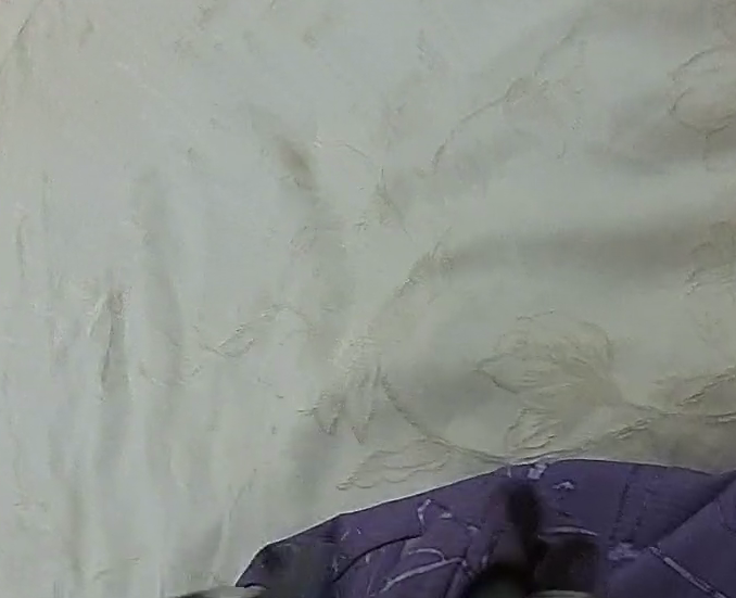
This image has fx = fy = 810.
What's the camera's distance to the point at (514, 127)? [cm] Roughly 27.7 cm.
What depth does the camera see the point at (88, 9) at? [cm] Roughly 86.9 cm.
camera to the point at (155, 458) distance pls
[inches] Roughly 15.1 in.
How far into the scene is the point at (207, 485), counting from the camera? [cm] Roughly 34.3 cm.
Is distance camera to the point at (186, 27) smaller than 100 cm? Yes.
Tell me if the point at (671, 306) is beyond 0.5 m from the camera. No.
